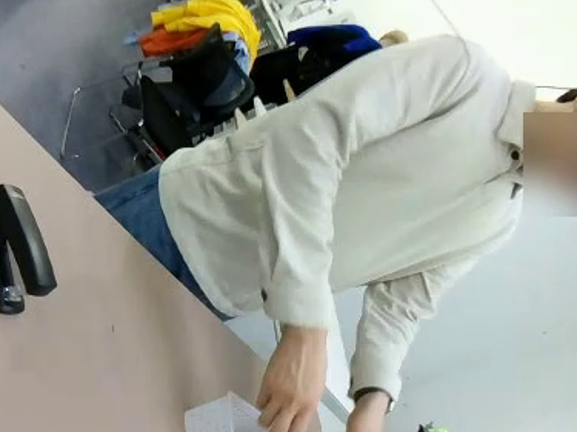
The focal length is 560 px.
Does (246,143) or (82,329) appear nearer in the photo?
(82,329)

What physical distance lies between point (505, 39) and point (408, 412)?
93.10 inches

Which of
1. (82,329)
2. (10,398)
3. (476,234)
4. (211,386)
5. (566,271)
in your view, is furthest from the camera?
(566,271)

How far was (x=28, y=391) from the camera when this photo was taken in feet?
1.48

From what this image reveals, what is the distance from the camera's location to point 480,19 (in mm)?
3418

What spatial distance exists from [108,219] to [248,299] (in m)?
0.35

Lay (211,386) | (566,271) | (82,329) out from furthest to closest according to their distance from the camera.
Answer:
(566,271) → (211,386) → (82,329)

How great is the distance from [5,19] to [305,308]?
2.09 m

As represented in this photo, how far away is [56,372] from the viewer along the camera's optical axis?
1.634 ft

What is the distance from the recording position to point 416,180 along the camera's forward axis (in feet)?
2.86

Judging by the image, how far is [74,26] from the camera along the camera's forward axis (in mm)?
2669

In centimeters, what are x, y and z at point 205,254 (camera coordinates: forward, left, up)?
(93.7, 14.0, -6.4)

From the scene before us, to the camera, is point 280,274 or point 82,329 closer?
point 82,329

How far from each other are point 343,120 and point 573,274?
102.98 inches

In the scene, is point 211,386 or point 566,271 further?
point 566,271

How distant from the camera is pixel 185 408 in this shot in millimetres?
722

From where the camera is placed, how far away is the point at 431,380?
322.1 cm

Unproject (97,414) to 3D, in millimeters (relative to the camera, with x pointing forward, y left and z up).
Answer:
(534, 198, -207)

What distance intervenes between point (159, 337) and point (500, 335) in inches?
111.48

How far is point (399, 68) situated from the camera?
79.3 cm

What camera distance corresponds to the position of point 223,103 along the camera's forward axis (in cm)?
199.3

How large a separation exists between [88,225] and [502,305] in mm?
2795

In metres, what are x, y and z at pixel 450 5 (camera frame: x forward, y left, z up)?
(3.639, -1.151, 1.484)
